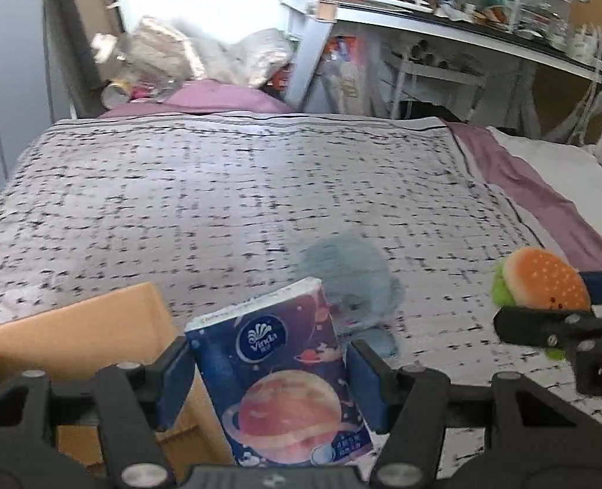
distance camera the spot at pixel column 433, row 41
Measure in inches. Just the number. 45.1
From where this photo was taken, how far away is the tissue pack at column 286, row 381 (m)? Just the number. 0.142
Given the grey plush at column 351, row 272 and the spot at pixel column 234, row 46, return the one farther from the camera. spot at pixel column 234, row 46
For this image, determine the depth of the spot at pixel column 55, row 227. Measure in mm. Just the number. 469
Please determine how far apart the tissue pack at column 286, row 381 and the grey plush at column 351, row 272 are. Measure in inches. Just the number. 8.9
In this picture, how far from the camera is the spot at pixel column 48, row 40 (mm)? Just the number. 1019
